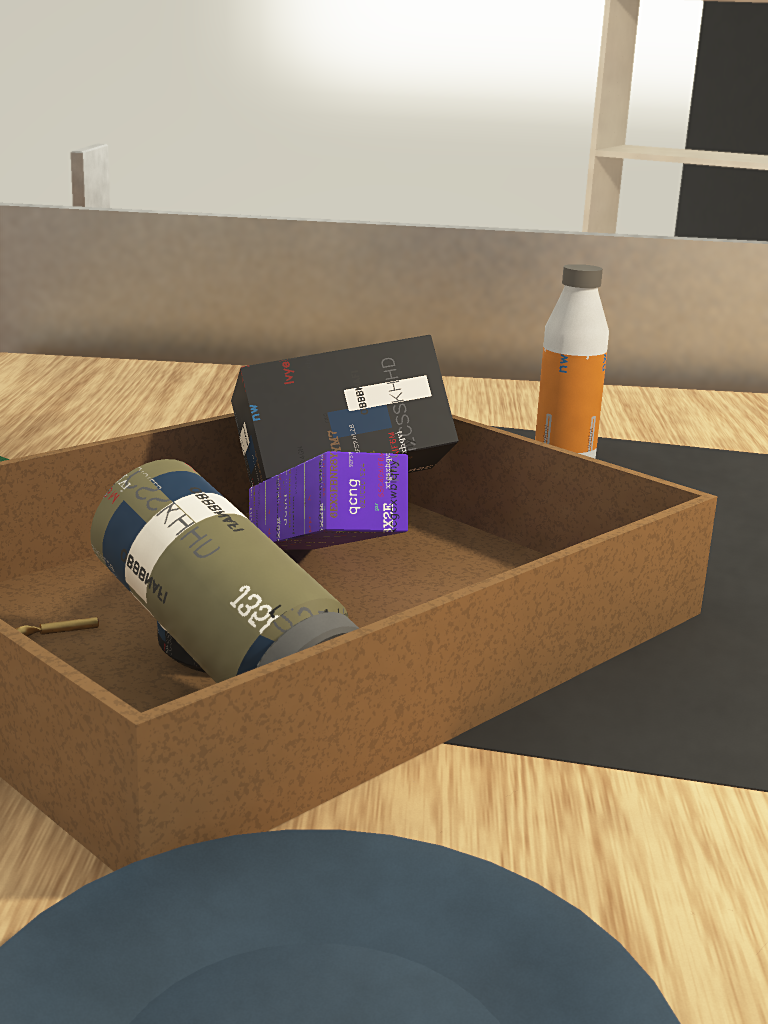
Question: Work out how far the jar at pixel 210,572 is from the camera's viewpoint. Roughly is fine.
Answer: 57 centimetres

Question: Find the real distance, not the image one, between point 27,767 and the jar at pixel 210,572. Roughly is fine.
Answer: 12 centimetres

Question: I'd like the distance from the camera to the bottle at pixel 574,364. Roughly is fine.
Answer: 97 centimetres

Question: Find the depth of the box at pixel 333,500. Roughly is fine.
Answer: 62 centimetres

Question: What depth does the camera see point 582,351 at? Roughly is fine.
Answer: 96 centimetres

